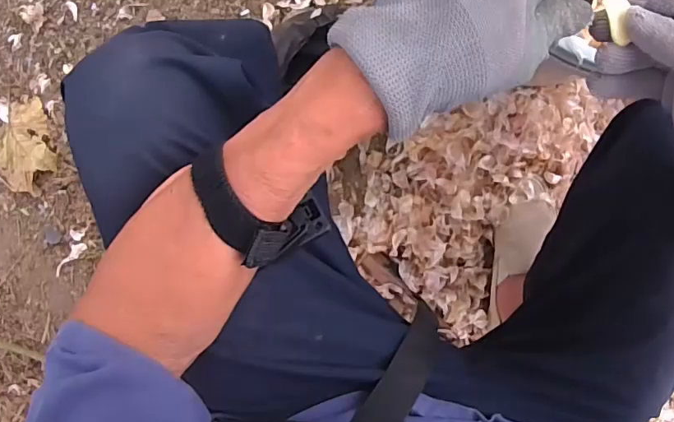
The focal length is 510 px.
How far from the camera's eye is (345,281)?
398 millimetres

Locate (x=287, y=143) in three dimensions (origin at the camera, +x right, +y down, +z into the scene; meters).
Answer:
(-0.024, -0.032, 0.241)

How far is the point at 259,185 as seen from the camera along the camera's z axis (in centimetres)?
25.0

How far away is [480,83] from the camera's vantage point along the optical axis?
22.9 cm

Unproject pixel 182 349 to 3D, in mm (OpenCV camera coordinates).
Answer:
(-93, 81, 284)

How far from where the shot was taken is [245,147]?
0.821 ft

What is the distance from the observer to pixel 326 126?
235mm

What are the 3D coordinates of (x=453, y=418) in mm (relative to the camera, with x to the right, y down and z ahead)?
(87, 162, 363)

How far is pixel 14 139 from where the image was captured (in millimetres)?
829

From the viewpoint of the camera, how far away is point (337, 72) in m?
0.237

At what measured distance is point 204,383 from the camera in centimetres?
35.4

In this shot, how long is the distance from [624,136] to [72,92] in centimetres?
42.7

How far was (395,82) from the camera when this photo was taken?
0.724 feet
